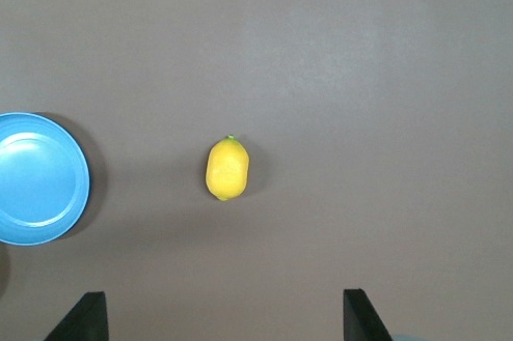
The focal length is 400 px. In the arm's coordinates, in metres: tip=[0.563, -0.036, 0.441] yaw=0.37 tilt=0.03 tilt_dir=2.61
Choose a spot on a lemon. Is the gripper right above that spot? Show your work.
Lemon: at (227, 155)
Spot straight below the gripper: (247, 166)
Error right in the image ≈ -0.025 m
Error up in the image ≈ 0.015 m
Image right, in the arm's axes = (cos(yaw), sin(yaw)) = (cos(0.37), sin(0.37)) = (0.932, 0.362)
Image up, in the arm's axes = (-sin(yaw), cos(yaw)) = (-0.362, 0.932)
Move = error right × image right + error up × image up = -0.025 × (0.932, 0.362) + 0.015 × (-0.362, 0.932) = (-0.029, 0.005) m
Target = tip + move = (0.563, -0.036) + (-0.029, 0.005) = (0.534, -0.031) m
Distance to move = √((-0.029)² + 0.005²) = 0.029 m
Lined up (within 0.02 m)? 0.029 ≥ 0.02, so no
